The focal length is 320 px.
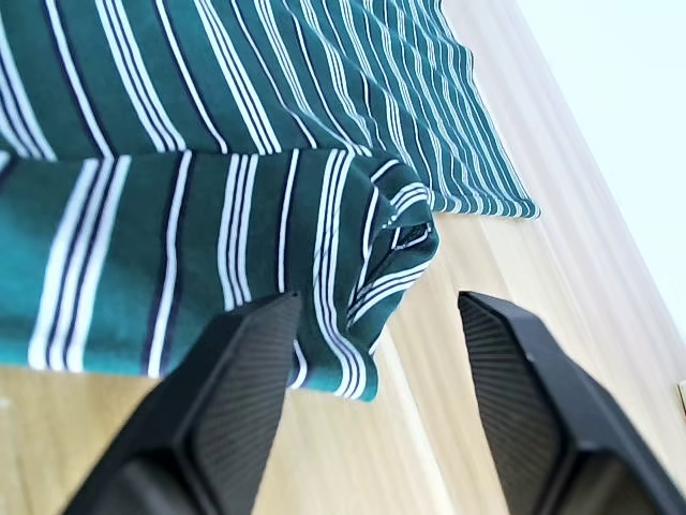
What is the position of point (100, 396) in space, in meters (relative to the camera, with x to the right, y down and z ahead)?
(-0.081, 0.040, 0.106)

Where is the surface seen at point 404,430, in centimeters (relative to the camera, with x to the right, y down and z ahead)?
(2.9, 8.1, 16.8)

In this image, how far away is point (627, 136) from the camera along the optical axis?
543mm

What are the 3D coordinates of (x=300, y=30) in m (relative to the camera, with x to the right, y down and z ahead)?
(-0.031, -0.158, 0.212)

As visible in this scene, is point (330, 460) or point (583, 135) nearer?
point (330, 460)

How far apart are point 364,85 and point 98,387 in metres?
0.241

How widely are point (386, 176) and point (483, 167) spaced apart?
193 millimetres

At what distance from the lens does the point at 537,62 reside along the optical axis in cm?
57.3

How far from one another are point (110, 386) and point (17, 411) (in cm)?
2.4

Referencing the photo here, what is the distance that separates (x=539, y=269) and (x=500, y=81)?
11.65 inches

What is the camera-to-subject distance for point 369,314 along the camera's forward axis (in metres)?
0.163

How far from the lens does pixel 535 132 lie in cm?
47.5

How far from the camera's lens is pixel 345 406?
15.1cm

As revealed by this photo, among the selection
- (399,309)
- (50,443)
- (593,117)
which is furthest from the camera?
(593,117)

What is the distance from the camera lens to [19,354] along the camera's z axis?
97mm

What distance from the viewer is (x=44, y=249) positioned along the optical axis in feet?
0.339

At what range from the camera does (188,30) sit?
15.1 centimetres

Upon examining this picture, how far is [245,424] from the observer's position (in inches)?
2.78

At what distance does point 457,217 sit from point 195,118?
0.209 metres

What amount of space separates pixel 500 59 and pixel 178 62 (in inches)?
19.88

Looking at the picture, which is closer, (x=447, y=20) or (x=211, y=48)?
(x=211, y=48)

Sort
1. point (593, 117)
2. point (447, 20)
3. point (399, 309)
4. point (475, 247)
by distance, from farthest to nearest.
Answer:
1. point (593, 117)
2. point (447, 20)
3. point (475, 247)
4. point (399, 309)

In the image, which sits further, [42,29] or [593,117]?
[593,117]
